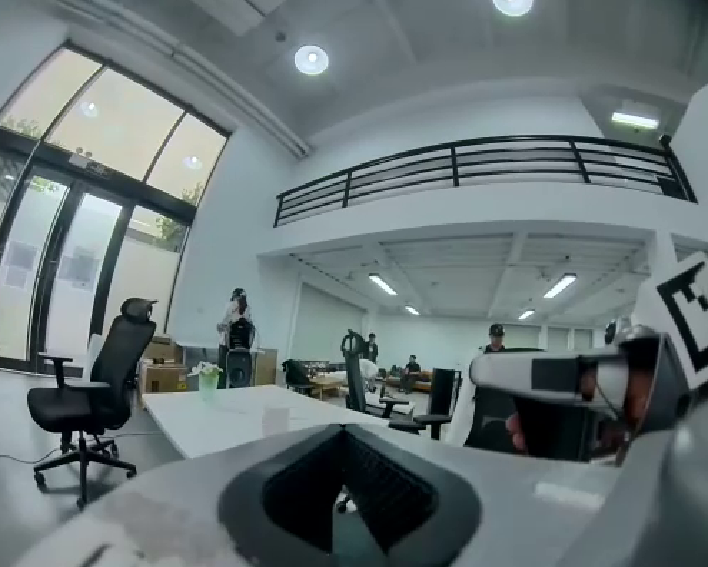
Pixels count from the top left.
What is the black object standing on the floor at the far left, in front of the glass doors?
An office chair
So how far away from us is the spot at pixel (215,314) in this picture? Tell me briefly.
Approximately 2.89 meters.
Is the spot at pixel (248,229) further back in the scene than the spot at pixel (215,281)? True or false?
True.
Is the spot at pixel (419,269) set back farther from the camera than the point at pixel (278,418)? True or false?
True.
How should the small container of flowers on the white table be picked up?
Grip the container gently around its sides and keep it upright, without squeezing the flowers.
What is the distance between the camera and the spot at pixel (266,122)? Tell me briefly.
Estimated at 3.39 meters.
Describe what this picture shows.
A wide-angle view of a bright, high-ceilinged workspace with a white table, black office chairs, several people in the background, and a railed balcony above.
